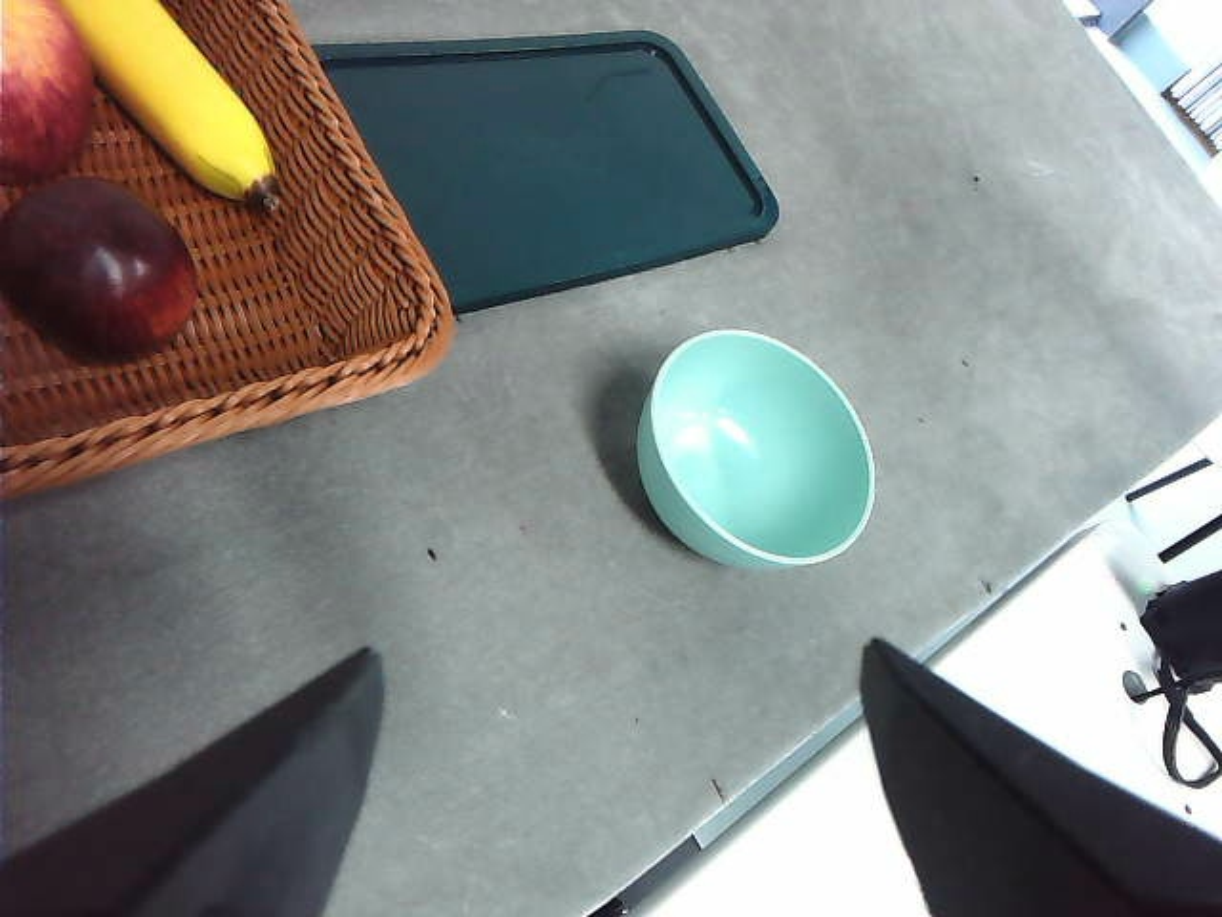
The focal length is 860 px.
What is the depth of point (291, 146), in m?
0.372
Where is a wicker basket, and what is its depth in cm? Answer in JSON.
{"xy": [306, 287], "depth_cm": 37.7}
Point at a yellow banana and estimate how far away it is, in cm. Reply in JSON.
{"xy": [172, 86], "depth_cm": 34.9}
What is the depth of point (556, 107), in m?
0.513
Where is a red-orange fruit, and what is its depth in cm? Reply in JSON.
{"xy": [39, 86], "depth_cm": 30.5}
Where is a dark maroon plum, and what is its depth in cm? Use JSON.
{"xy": [96, 268], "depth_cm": 29.0}
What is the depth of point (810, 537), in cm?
41.8
